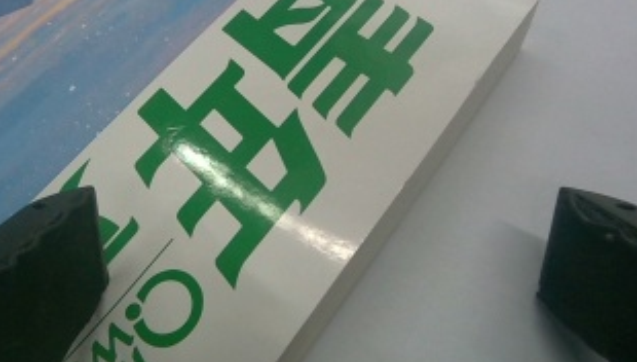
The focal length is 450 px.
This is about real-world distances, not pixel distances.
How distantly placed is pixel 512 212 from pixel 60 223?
95 millimetres

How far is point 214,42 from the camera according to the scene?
12.2cm

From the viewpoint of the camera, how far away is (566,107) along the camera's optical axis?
12.0 cm

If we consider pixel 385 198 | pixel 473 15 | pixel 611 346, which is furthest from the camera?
pixel 473 15

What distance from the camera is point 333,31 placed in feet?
0.390

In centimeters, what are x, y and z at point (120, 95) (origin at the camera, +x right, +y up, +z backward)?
(-5.4, 2.3, -11.7)

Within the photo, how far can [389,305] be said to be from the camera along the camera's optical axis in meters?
0.100

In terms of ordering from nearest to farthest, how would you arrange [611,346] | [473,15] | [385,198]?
[611,346] → [385,198] → [473,15]

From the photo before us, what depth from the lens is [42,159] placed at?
0.110m

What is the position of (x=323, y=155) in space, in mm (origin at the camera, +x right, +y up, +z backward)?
(1, 6, -101)

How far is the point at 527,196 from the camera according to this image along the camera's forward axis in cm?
10.9

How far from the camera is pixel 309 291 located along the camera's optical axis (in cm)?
8.6

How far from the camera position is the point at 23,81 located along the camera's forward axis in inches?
4.92

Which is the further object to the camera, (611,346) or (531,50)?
(531,50)

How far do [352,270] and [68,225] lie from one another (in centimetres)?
5.5

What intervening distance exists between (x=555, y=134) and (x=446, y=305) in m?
0.053

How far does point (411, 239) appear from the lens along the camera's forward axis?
0.107 m

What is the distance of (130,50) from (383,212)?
0.087 m

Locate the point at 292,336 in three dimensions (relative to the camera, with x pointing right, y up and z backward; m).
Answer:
(-0.005, -0.029, -0.083)

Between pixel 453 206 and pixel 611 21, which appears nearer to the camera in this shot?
pixel 453 206

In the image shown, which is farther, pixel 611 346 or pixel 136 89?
pixel 136 89

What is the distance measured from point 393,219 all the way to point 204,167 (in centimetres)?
4.5

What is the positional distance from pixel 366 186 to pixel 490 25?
0.054m
